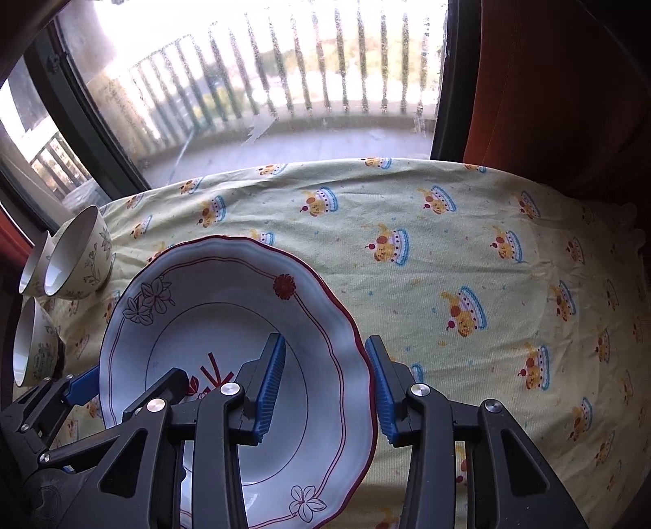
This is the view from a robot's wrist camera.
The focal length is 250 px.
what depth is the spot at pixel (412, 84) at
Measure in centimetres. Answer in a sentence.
Judging by eye, the spot at pixel (412, 84) is 128.4 centimeters from the camera.
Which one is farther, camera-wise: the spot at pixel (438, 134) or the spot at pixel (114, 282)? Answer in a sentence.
For the spot at pixel (438, 134) versus the spot at pixel (114, 282), the deeper object is the spot at pixel (438, 134).
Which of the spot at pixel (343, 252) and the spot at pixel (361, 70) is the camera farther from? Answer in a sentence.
Of the spot at pixel (343, 252) and the spot at pixel (361, 70), the one with the larger depth is the spot at pixel (361, 70).
